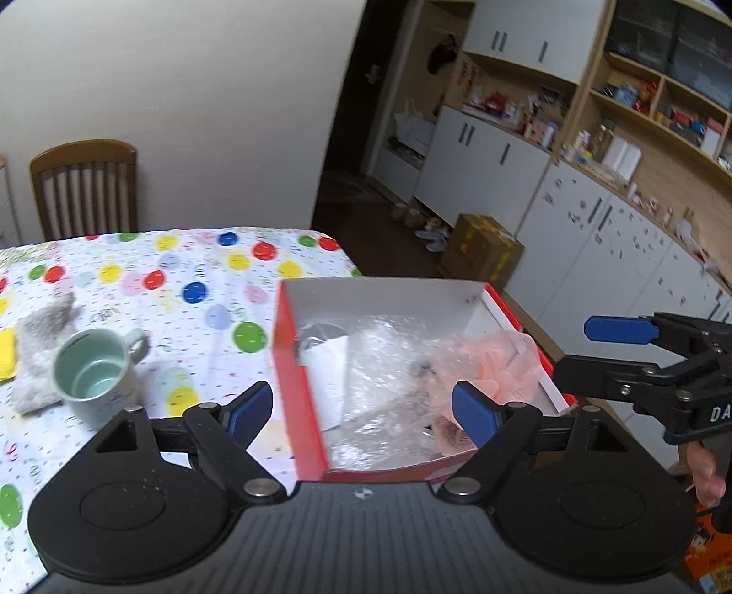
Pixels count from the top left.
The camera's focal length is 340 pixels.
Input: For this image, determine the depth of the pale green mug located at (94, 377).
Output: 26.5cm.
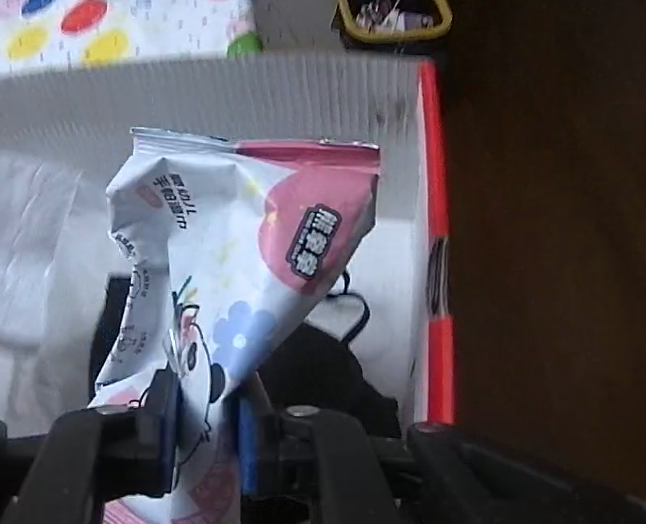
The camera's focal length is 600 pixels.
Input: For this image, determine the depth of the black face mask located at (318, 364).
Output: 24.5cm.
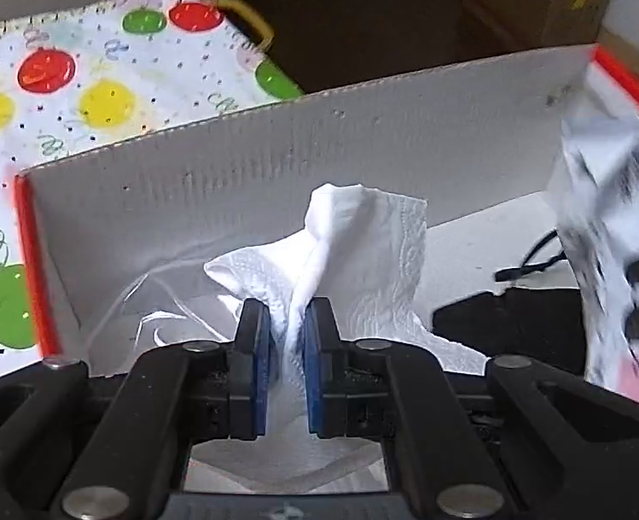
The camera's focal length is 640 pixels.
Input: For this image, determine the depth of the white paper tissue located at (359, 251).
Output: 16.2cm.
